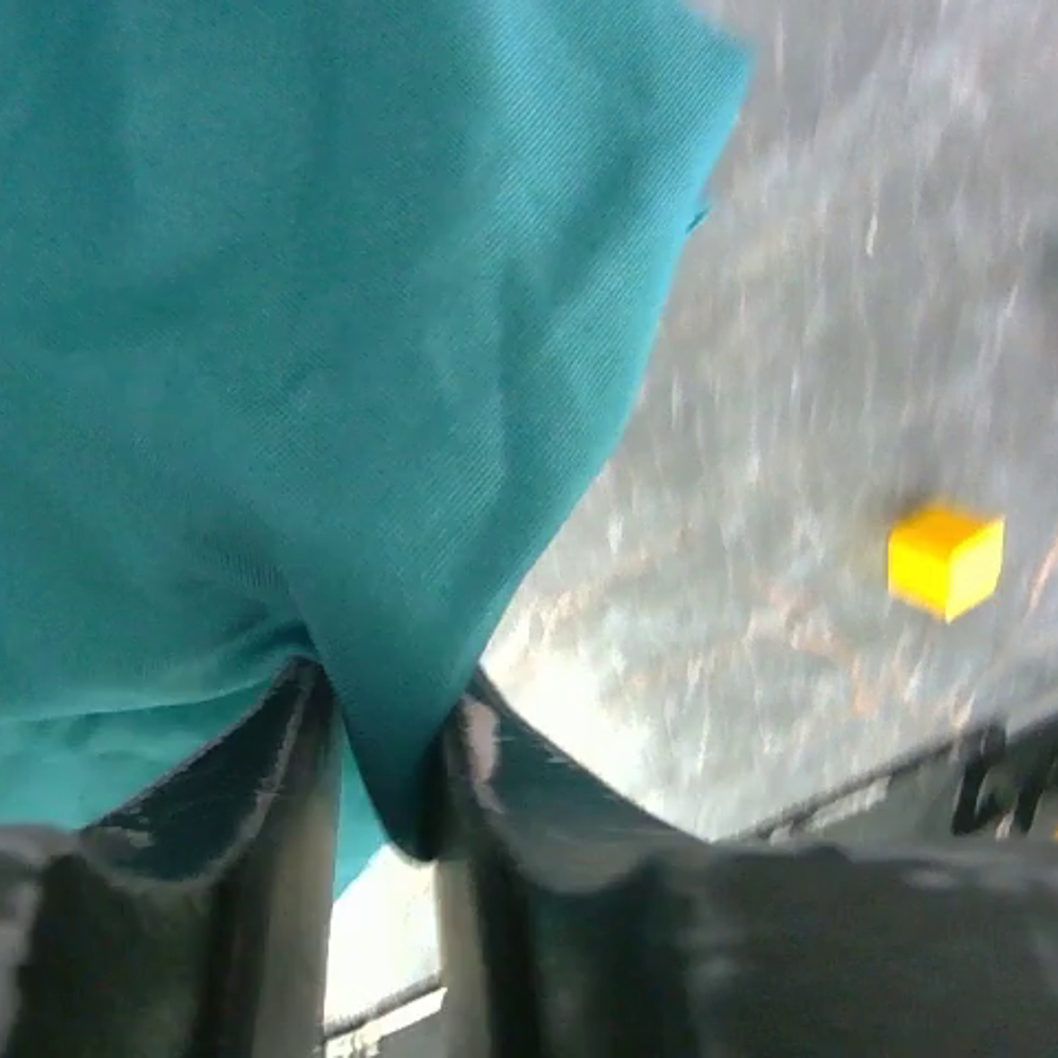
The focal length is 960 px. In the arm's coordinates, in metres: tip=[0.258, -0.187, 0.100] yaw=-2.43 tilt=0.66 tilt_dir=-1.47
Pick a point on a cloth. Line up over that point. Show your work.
Cloth: pixel (42, 369)
Going straight down, the gripper lands at: (229, 494)
Gap right in the picture ≈ -0.040 m
Gap up in the picture ≈ 0.040 m
Picture right, in the arm's axes = (cos(yaw), sin(yaw)) = (cos(-2.43), sin(-2.43)) = (-0.757, -0.653)
Picture up, in the arm's axes = (-sin(yaw), cos(yaw)) = (0.653, -0.757)
Move = gap right × picture right + gap up × picture up = -0.040 × (-0.757, -0.653) + 0.040 × (0.653, -0.757) = (0.056, -0.004) m
Target = tip + move = (0.258, -0.187) + (0.056, -0.004) = (0.314, -0.191) m
Distance to move = √(0.056² + (-0.004)²) = 0.056 m
Lined up before the move (within 0.02 m)? 0.056 ≥ 0.02, so no
